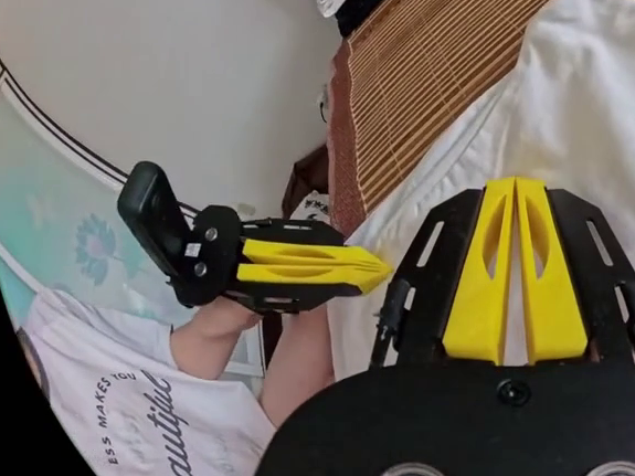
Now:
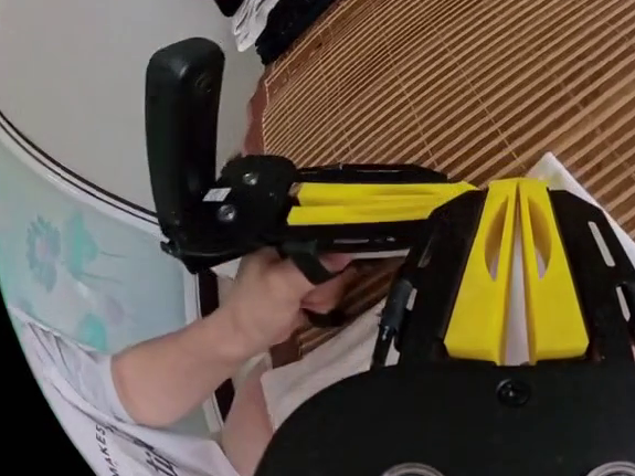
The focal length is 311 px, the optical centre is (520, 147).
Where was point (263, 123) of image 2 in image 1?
[350, 70]
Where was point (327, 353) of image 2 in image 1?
[407, 186]
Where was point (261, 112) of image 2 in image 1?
[345, 63]
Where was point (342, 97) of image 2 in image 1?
[426, 19]
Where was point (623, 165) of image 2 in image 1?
out of view
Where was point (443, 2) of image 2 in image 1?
out of view
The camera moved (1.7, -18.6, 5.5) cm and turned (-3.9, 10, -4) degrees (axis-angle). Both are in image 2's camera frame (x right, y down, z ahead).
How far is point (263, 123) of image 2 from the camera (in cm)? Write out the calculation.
Same point in image 1: (350, 70)
Lens distortion: too large to triangulate
Estimated depth: about 43.1 cm
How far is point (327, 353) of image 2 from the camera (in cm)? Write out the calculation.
Same point in image 1: (407, 186)
Lens distortion: too large to triangulate
Estimated depth: about 22.3 cm
